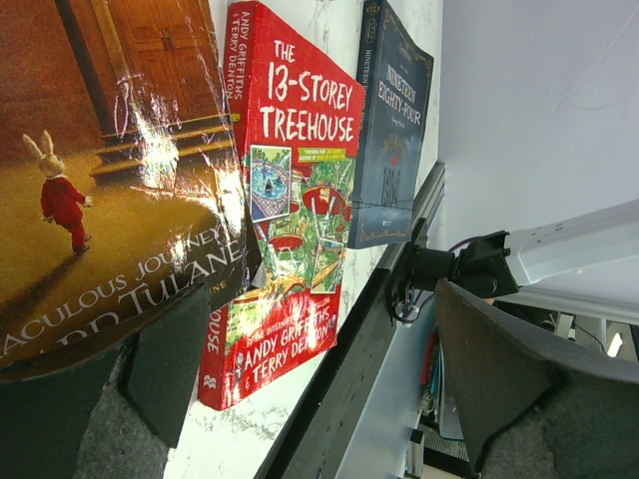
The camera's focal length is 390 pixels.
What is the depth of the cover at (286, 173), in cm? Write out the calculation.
Physical size ~ 19.5 cm
Edge pixels: (271, 380), (297, 33)
Size in pixels = sqrt((297 - 271)**2 + (380 - 33)**2) = 348 px
Depth = focal length * physical size / size in pixels = 390 * 19.5 / 348 = 21.9 cm
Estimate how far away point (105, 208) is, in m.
0.116
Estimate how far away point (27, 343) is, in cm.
10.6
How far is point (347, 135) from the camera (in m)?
0.279
